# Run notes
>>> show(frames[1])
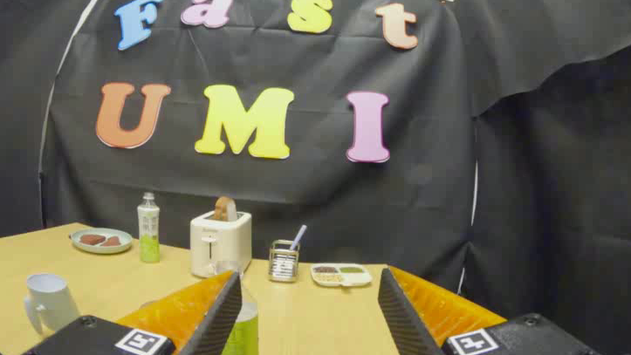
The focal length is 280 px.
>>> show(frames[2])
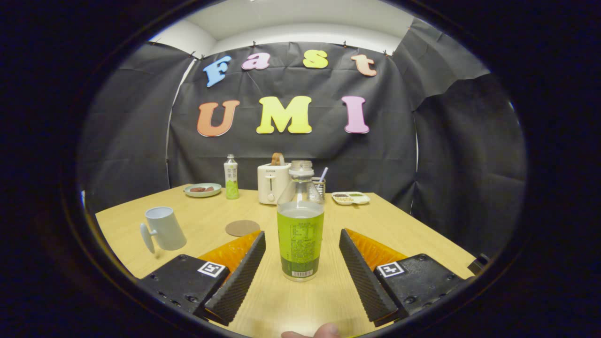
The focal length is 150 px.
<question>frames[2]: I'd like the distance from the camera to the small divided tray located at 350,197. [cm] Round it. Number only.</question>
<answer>60</answer>
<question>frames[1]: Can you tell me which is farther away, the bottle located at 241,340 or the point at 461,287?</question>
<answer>point at 461,287</answer>
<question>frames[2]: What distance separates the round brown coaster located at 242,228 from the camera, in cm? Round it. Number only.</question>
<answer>36</answer>
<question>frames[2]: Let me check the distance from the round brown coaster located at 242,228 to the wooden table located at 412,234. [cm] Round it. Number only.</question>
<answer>46</answer>
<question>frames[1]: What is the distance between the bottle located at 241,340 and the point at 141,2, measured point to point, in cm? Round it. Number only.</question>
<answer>151</answer>
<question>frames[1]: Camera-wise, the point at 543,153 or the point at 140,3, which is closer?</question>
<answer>point at 543,153</answer>
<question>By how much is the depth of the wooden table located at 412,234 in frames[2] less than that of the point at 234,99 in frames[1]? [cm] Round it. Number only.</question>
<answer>65</answer>
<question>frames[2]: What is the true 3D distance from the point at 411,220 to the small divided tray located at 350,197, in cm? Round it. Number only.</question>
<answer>28</answer>
